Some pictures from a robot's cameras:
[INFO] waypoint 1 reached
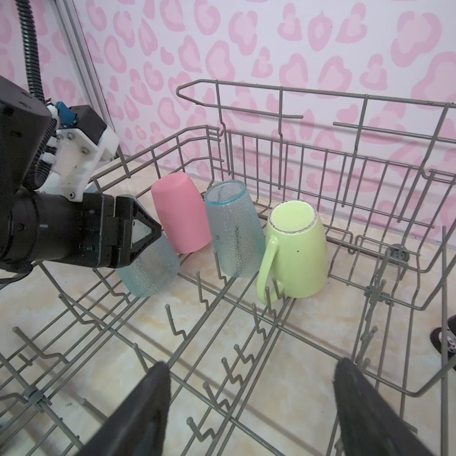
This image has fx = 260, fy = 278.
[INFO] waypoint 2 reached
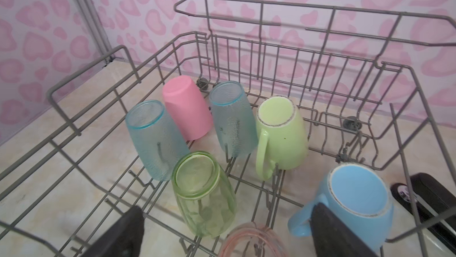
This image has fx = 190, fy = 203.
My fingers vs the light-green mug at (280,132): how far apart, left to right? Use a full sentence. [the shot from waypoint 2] I need to move sideways to line up with the light-green mug at (280,132), and the move is 8.1cm right.
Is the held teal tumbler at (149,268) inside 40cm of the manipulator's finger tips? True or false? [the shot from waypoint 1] true
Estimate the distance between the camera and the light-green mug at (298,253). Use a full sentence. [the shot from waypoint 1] Relative to the camera, the light-green mug at (298,253) sits at a depth of 29.9cm.
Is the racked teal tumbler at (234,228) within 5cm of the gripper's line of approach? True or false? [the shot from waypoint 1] false
